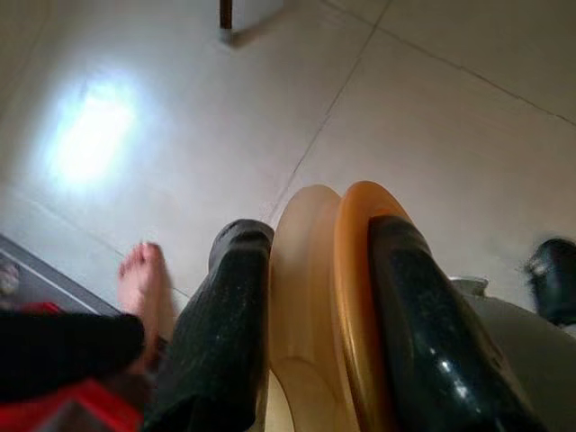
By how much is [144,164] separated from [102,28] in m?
0.305

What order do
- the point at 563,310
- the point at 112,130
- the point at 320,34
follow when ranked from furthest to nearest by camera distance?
the point at 112,130
the point at 320,34
the point at 563,310

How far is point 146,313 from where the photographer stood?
0.613m

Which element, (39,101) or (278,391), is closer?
(278,391)

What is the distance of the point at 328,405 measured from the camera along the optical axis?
6.6 cm

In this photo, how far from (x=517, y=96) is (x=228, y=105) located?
489mm

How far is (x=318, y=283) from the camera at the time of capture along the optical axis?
7.8cm

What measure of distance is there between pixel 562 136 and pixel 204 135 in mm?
603

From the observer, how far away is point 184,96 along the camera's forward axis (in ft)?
2.247

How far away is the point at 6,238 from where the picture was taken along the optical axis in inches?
30.54

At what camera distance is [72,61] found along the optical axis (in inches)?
29.87

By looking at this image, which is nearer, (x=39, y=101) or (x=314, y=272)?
(x=314, y=272)

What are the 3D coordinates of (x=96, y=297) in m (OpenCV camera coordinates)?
(-0.398, 0.169, 0.745)

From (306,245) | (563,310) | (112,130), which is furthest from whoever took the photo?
(112,130)

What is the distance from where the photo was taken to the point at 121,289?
26.31 inches

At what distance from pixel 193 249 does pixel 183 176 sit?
141mm

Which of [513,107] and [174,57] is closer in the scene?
[513,107]

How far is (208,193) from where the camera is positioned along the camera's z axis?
68.6 centimetres

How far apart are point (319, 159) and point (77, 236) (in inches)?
20.51

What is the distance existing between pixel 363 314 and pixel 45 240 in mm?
875

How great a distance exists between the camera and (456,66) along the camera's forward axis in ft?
1.935

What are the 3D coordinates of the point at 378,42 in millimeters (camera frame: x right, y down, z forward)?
(151, -293, 610)

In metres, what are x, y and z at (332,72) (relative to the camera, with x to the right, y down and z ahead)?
(0.075, -0.249, 0.627)
